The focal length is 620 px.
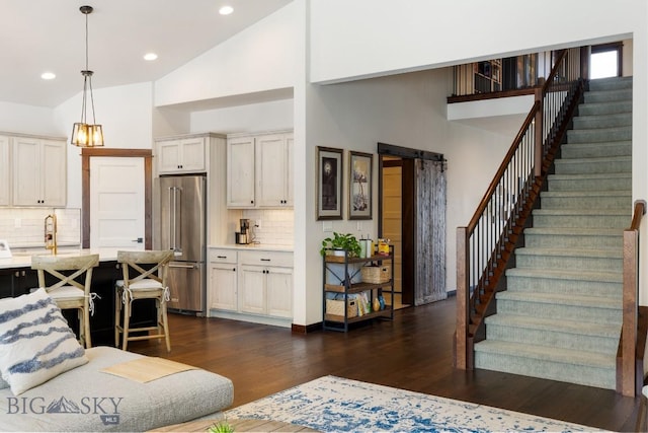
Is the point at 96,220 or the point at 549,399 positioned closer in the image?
the point at 549,399

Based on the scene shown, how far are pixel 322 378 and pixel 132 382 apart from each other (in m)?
2.05

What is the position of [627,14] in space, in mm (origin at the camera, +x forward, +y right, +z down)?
(4902, 2414, -1604)

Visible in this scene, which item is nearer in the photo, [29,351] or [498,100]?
[29,351]

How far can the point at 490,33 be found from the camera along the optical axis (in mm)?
5605

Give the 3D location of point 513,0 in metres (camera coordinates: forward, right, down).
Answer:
(5.48, 1.69, -1.92)

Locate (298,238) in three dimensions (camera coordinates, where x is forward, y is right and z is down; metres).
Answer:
(6.93, -0.29, 0.25)

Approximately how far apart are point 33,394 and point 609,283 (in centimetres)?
469

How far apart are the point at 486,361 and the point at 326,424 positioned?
200cm

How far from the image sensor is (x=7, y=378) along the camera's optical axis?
10.0 feet

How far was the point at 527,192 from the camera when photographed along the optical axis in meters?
6.81

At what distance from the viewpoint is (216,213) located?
7.97 m

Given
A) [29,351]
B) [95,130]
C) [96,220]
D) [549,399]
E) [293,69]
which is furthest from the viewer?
[96,220]

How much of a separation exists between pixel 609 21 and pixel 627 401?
2.95m

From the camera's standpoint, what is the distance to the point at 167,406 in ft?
9.93

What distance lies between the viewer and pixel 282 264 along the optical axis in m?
7.15

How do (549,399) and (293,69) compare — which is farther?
(293,69)

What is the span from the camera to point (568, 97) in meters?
7.97

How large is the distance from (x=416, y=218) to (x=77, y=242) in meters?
4.84

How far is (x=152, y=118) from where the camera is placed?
8422mm

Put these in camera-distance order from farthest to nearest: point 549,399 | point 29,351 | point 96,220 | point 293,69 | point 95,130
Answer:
1. point 96,220
2. point 293,69
3. point 95,130
4. point 549,399
5. point 29,351

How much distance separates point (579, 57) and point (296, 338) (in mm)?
5535

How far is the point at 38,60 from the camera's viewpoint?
751cm
